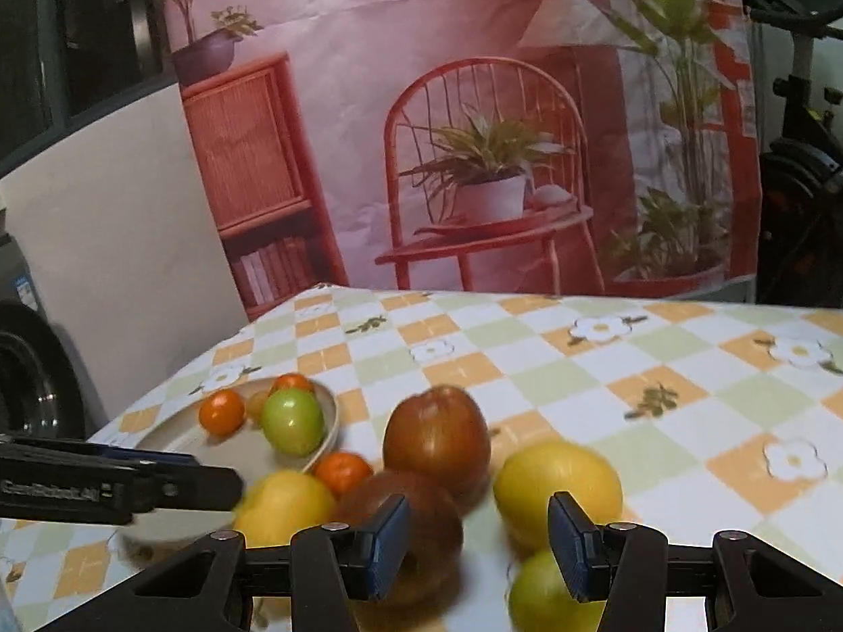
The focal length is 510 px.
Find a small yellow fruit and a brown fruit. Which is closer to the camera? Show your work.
Small yellow fruit: pixel (553, 466), depth ~ 22.3 cm
Brown fruit: pixel (436, 432), depth ~ 26.7 cm
Depths: 22.3 < 26.7
Closer to the camera: small yellow fruit
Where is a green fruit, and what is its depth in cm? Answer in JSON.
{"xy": [293, 424], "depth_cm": 32.5}
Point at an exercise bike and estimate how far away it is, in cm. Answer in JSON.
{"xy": [815, 259], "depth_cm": 107.1}
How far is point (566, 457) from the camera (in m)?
0.224
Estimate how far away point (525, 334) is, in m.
0.463
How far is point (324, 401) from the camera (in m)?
0.368
